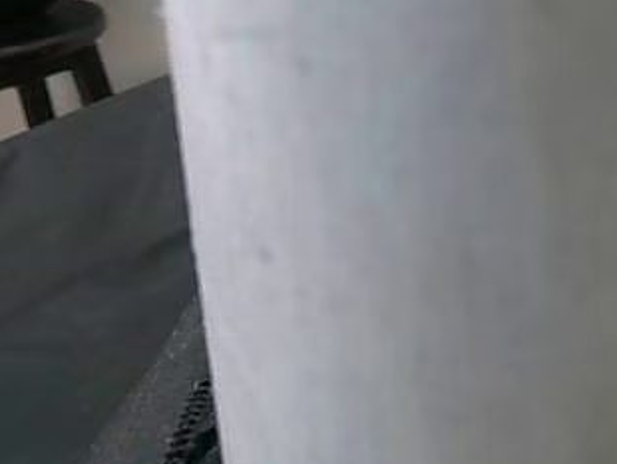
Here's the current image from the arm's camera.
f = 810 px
depth at the spot at <586, 303> - 1.9 inches.
camera-to-spot at <10, 42> distance - 31.8 inches.
nearest to cam (the spot at <568, 277>|the spot at <62, 359>) - The spot at <568, 277>.
the spot at <516, 4> camera depth - 1.6 inches.
